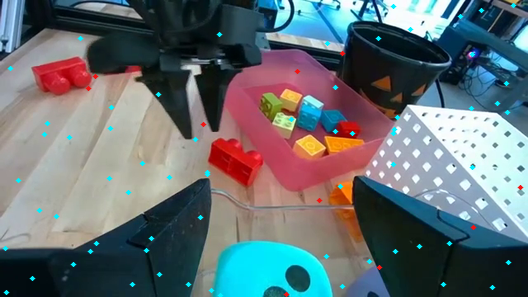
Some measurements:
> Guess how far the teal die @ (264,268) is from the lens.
About 0.182 m
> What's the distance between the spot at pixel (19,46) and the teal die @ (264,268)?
About 0.558 m
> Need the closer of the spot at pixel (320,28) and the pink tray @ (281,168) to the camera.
The pink tray @ (281,168)
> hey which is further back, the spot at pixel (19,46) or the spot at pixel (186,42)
The spot at pixel (19,46)
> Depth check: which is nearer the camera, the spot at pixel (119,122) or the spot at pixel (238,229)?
The spot at pixel (238,229)
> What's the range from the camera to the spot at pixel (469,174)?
About 0.241 m
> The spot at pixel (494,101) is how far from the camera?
About 2.687 m
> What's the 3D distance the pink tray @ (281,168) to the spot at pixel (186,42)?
About 0.179 m
